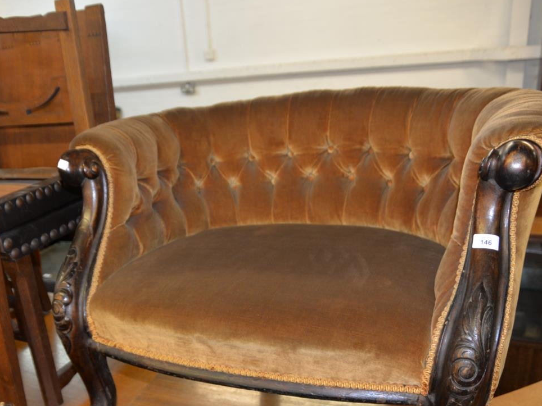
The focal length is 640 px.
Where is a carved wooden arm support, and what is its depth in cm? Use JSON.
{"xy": [473, 328], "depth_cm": 82.9}
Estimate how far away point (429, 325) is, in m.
0.885
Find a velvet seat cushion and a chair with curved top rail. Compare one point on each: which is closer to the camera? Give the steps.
Velvet seat cushion: pixel (279, 305), depth ~ 95.9 cm
Chair with curved top rail: pixel (311, 252), depth ~ 112.3 cm
Comparison: 95.9 < 112.3
Closer to the camera: velvet seat cushion
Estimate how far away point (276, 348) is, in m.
0.937
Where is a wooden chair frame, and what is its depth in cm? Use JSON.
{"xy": [451, 355], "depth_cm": 84.5}
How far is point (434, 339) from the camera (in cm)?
86.8
